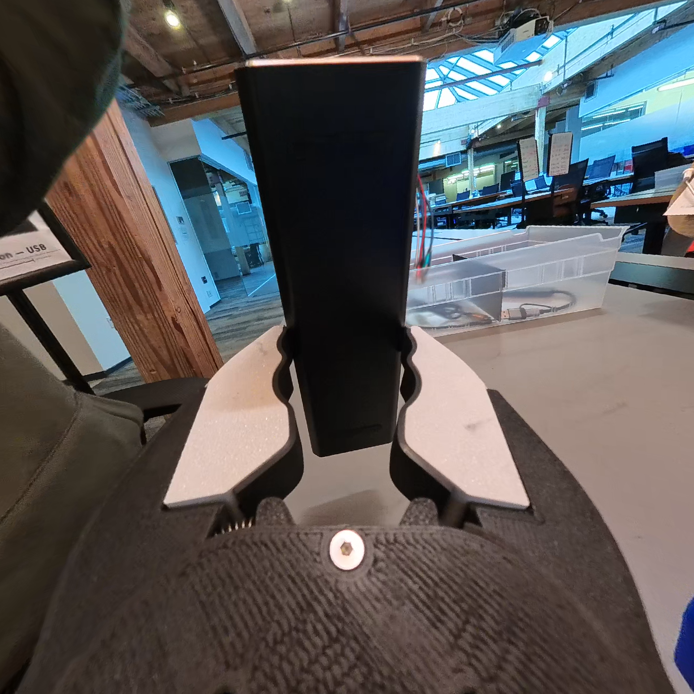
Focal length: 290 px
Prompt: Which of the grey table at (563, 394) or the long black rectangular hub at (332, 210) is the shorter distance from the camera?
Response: The long black rectangular hub is closer.

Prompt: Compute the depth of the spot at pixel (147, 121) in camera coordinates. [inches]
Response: The spot at pixel (147, 121) sits about 174in away.

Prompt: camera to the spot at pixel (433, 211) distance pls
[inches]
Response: Somewhere near 191in.

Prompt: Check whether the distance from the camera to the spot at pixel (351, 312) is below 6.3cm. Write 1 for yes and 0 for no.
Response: 0

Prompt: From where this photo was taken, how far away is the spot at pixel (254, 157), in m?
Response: Approximately 0.08m.

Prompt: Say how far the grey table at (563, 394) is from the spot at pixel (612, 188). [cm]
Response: approx 630cm

